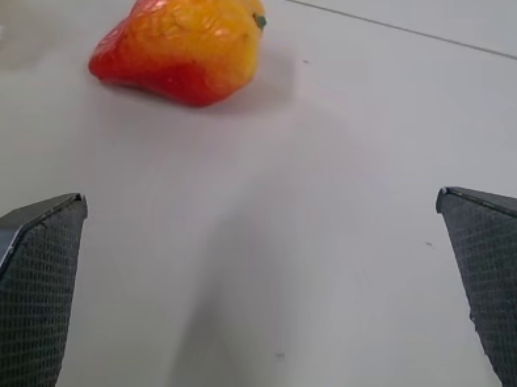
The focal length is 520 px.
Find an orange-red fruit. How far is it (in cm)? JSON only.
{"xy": [185, 45], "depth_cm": 17.9}
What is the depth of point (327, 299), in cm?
14.8
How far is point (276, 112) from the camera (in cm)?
20.9
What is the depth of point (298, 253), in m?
0.159
